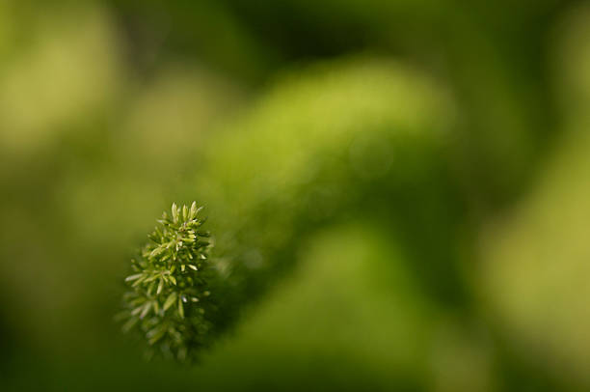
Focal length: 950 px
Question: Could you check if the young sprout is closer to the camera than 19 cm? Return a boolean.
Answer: False

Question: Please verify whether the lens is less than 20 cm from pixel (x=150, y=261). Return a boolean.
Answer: False

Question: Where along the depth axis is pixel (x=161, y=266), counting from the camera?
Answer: ~24.6 cm.

